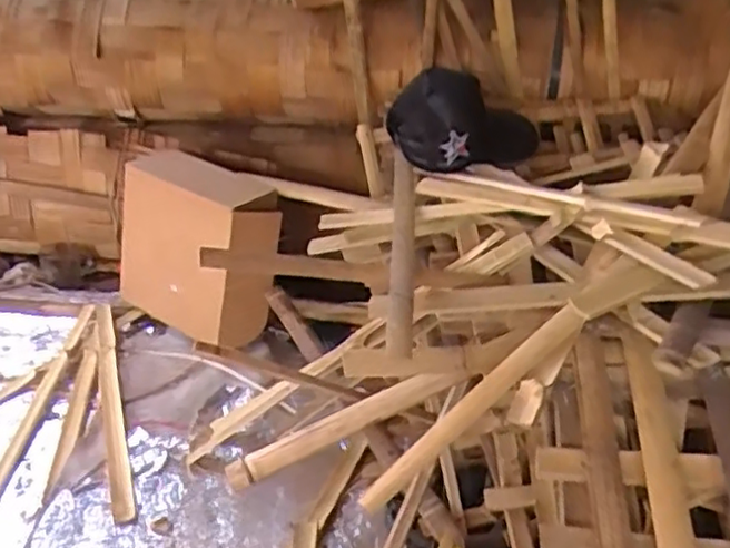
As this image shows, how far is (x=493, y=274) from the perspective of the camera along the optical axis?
941mm

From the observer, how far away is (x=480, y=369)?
862 millimetres

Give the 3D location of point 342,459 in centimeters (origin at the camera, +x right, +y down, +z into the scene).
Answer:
(-3.1, 25.3, 102.2)

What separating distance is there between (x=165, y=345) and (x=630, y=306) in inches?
29.47

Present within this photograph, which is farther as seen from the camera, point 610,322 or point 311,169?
point 311,169

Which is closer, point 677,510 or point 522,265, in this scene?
point 677,510

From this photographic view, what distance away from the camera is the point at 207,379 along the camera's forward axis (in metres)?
1.16

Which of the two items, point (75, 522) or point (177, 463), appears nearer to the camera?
point (75, 522)

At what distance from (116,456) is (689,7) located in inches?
44.40

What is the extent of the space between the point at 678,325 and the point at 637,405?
3.83 inches

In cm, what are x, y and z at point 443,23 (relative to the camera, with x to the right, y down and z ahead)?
(13.6, -43.2, 129.4)

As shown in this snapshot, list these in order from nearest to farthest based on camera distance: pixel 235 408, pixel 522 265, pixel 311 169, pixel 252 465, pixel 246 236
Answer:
1. pixel 252 465
2. pixel 522 265
3. pixel 235 408
4. pixel 246 236
5. pixel 311 169

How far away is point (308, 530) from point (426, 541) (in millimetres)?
150

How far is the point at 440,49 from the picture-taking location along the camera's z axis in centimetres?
130.1

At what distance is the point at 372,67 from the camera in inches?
52.14

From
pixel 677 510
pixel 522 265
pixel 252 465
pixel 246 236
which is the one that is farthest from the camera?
pixel 246 236

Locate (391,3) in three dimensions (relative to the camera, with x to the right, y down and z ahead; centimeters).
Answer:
(4.6, -47.2, 130.8)

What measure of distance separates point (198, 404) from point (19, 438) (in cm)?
24.7

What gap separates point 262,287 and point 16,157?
0.53 m

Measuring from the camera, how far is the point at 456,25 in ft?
4.24

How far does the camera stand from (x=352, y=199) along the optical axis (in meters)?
1.16

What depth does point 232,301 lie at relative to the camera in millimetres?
1233

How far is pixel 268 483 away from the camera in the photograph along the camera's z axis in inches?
38.35
